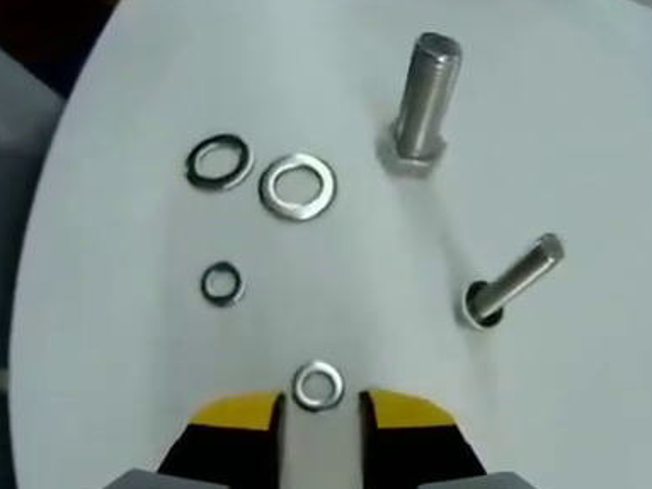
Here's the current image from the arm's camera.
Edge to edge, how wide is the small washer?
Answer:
0.7 inches
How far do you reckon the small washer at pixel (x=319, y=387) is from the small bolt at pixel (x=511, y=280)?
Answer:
3.1 inches
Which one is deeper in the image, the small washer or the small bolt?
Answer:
the small washer
